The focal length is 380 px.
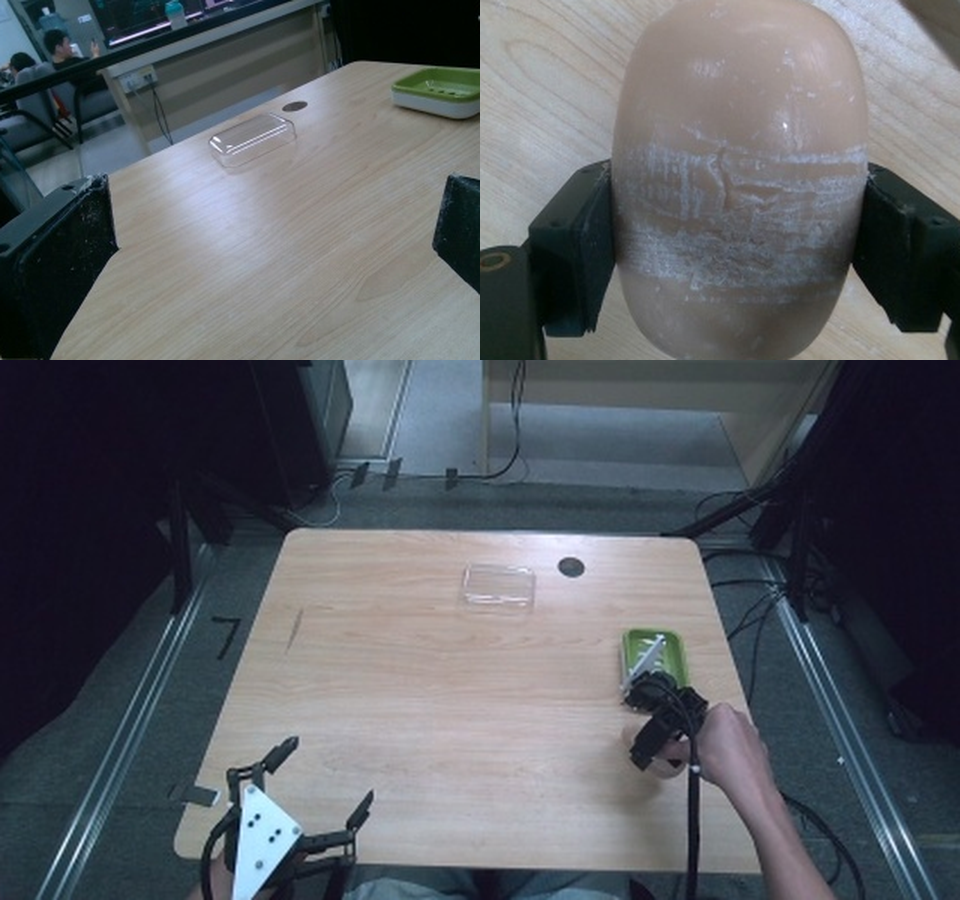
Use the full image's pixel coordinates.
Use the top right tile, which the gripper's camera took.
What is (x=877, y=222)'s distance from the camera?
79mm

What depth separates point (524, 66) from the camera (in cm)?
12.4

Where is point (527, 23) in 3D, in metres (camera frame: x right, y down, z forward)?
(-0.062, -0.051, 0.119)

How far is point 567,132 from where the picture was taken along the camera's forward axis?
13.4 centimetres

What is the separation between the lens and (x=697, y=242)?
7.2cm

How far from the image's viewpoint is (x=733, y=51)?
2.58 inches

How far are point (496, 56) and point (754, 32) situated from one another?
0.329 feet

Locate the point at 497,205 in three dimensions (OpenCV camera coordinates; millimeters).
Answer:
(-88, 10, 146)

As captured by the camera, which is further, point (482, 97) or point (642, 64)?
point (482, 97)

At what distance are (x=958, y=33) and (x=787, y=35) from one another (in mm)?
91

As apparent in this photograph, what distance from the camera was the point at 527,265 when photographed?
0.063 meters

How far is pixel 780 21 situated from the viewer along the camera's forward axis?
0.222 ft

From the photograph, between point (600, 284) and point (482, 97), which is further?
point (482, 97)

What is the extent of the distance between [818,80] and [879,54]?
0.073m

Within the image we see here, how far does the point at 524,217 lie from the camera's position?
0.148 meters

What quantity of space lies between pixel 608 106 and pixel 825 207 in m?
0.086
